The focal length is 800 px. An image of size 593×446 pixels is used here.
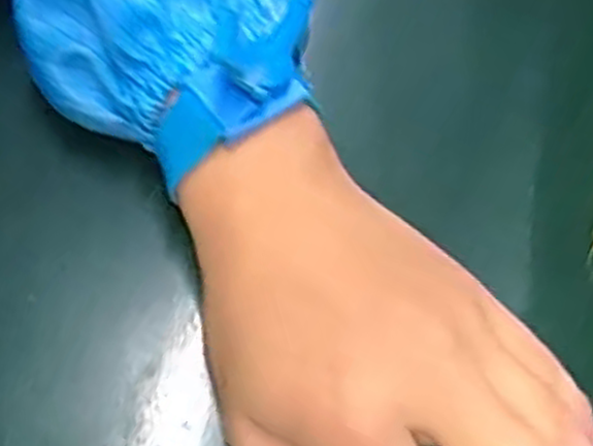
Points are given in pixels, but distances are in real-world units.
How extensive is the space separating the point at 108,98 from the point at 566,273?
6.56 inches

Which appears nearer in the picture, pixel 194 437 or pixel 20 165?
pixel 194 437

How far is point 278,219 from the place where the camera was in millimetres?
223

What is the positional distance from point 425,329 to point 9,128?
6.41 inches

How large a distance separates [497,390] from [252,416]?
0.065 meters

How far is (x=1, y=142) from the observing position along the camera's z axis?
27.9cm

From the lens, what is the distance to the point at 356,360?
20.0 centimetres

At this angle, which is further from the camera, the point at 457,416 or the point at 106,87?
the point at 106,87

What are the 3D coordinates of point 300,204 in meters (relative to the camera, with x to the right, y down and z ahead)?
(0.001, -0.005, 0.229)

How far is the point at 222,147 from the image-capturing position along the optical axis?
0.739 ft

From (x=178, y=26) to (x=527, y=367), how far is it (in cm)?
13.6

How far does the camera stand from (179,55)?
227 mm

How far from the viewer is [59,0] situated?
0.229 m

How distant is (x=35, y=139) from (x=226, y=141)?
0.089m

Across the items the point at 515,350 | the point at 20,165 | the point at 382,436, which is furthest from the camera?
the point at 20,165

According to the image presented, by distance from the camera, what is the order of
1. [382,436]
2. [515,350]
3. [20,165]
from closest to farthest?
[382,436] → [515,350] → [20,165]

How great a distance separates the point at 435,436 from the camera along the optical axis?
0.667ft

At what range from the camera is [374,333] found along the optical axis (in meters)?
0.205

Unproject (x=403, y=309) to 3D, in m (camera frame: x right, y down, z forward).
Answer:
(0.028, 0.023, 0.211)

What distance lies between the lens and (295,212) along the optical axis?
0.743ft

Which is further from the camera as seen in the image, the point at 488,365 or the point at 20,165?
the point at 20,165

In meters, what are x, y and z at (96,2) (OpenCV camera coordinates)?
(-0.056, -0.061, 0.223)

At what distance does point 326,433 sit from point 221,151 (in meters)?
0.083
